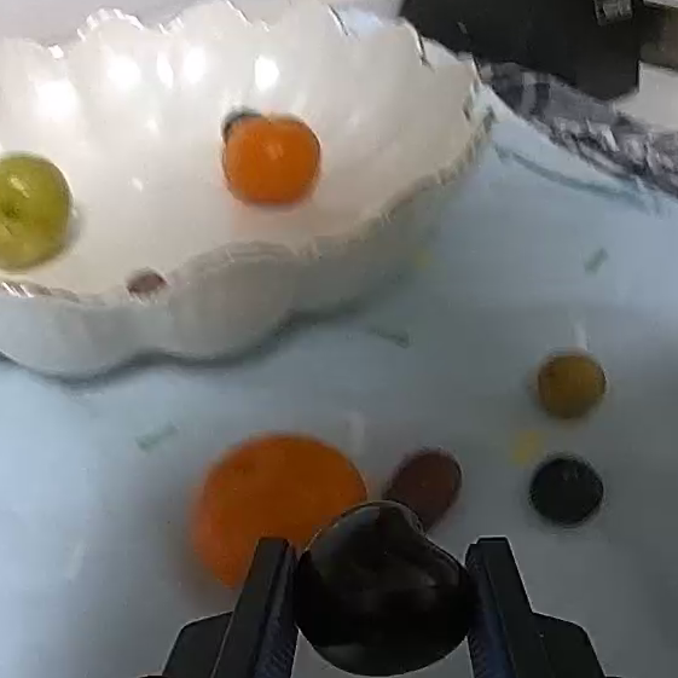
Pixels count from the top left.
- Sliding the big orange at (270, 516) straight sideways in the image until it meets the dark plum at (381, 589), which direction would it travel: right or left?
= right
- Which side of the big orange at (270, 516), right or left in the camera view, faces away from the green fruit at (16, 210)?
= right
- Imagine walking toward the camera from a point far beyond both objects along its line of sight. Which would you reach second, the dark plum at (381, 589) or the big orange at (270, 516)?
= the dark plum
